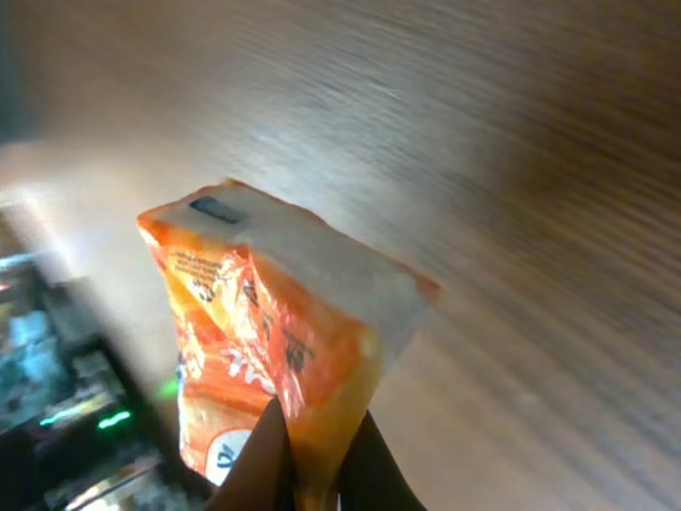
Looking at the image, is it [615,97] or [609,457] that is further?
[609,457]

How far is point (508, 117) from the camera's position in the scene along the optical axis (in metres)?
0.094

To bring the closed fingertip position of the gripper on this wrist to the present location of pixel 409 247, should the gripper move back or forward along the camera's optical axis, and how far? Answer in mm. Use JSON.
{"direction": "forward", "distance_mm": 31}

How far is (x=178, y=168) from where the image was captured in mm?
220

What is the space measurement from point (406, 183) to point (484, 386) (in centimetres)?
5.7

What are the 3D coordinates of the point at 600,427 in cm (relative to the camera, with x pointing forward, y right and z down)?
(10.3, 5.7, 3.8)

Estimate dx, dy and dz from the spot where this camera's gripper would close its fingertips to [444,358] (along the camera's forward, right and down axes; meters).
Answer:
(0.037, 0.035, -0.006)

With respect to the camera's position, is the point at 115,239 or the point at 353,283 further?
the point at 115,239

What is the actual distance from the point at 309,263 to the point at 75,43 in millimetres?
270

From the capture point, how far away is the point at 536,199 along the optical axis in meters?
0.095

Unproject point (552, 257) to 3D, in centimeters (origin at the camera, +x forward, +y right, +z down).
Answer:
(9.7, 4.4, 0.0)

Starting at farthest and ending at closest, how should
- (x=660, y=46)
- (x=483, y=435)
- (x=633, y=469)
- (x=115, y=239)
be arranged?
1. (x=115, y=239)
2. (x=483, y=435)
3. (x=633, y=469)
4. (x=660, y=46)

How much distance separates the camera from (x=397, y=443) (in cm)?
16.4

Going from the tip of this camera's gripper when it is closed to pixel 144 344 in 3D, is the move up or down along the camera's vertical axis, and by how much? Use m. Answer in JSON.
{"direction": "down", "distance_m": 0.047}

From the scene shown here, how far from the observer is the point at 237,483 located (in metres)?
0.061

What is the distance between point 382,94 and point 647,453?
9.7 cm

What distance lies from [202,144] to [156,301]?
18.0 cm

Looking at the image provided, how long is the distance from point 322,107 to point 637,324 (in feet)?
0.302

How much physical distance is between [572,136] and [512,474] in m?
0.091

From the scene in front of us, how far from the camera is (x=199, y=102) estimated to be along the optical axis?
0.182 metres

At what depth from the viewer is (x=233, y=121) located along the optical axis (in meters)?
0.169

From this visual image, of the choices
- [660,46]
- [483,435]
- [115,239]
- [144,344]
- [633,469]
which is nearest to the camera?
[660,46]

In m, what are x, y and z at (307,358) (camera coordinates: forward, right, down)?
(0.077, -0.006, 0.017)

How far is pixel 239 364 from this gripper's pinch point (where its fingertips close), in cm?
2.4

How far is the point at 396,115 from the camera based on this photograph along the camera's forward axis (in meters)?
0.113

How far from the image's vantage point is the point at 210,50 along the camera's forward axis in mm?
163
